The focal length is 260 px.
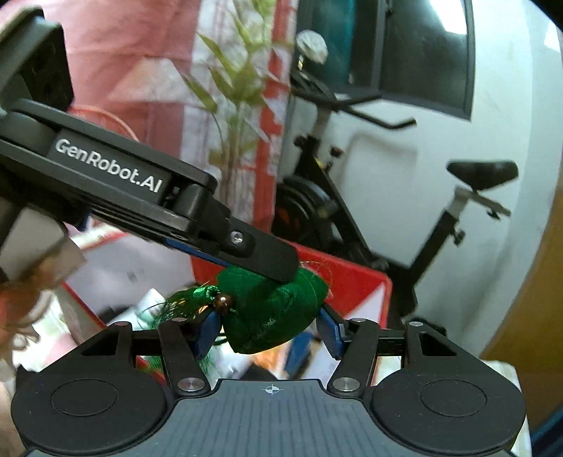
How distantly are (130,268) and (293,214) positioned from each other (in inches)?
33.45

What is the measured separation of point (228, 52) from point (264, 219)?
0.639 meters

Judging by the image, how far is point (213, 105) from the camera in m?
0.700

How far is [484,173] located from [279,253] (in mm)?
753

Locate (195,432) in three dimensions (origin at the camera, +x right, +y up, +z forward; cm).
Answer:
(-1.4, -3.6, 4.0)

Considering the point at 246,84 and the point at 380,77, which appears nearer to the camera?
the point at 246,84

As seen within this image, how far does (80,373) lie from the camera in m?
0.050

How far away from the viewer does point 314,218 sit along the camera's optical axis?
39.82 inches

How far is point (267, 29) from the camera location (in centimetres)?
67.6

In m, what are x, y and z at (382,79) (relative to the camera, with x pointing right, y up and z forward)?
(0.583, 0.851, 1.060)

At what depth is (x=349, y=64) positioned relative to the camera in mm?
1207

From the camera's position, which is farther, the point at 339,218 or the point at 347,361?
the point at 339,218

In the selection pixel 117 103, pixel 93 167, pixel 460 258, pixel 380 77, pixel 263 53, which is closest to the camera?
pixel 93 167

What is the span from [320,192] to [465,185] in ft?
1.827

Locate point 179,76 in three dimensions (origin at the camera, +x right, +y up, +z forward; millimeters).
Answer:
(-246, 465, 585)

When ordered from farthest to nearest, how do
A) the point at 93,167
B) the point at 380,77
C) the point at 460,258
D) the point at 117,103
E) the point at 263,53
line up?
1. the point at 380,77
2. the point at 460,258
3. the point at 263,53
4. the point at 117,103
5. the point at 93,167

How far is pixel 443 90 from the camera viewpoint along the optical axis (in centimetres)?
86.8

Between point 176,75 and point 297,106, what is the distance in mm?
694

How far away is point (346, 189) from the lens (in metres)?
1.226

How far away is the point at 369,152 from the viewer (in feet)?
3.600

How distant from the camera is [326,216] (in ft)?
3.233

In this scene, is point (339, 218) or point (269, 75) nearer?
point (269, 75)

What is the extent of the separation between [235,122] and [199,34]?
322 mm
